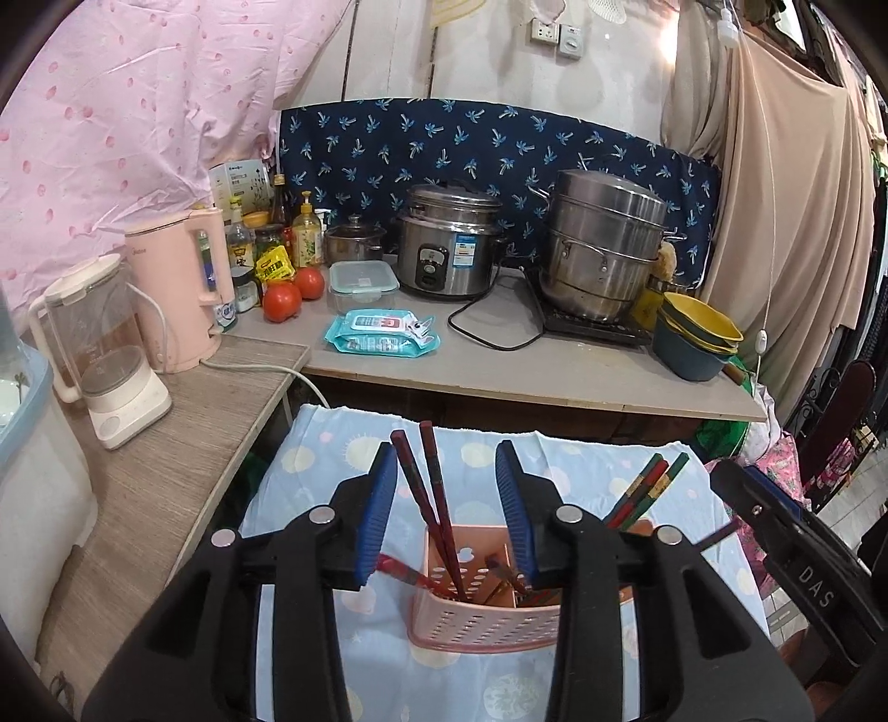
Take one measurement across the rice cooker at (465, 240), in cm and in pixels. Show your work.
Actual span ≈ 23.5 cm
Edges: (401, 237), (501, 243)
Span in pixels = √((501 − 401)² + (243 − 237)²) = 100 px
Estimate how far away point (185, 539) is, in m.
0.231
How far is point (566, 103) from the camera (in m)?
0.809
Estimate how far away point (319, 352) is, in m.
0.576
